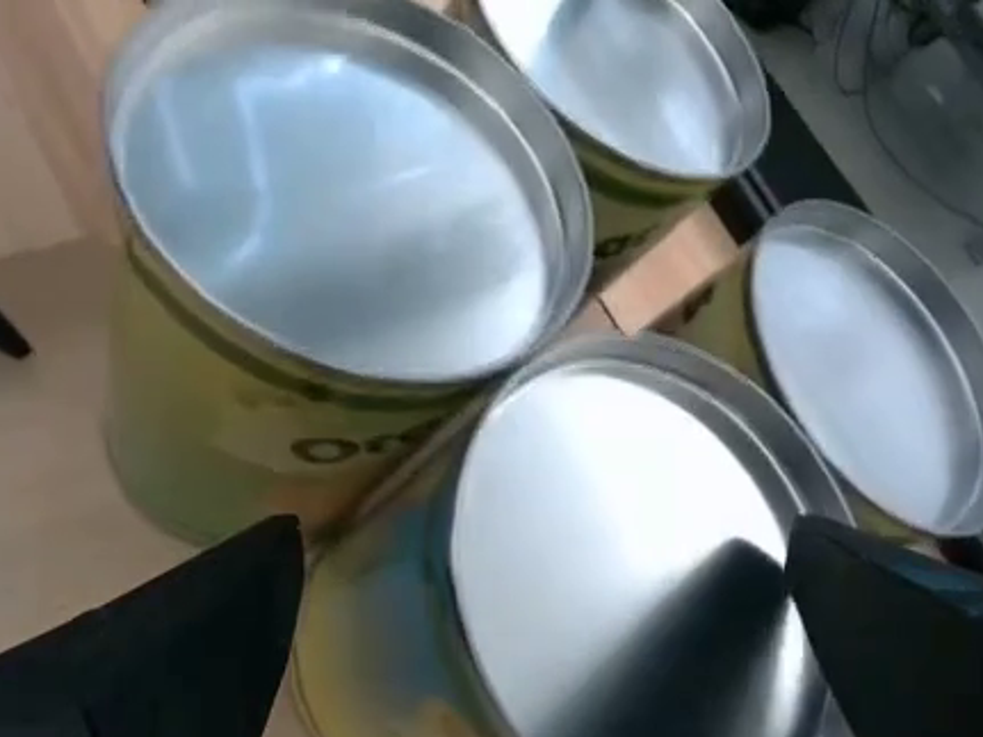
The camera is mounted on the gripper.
**Which way is the can tops at (x=642, y=548) from the fingertips, left or right, and how far, in metres?**
Around 0.010 m right.

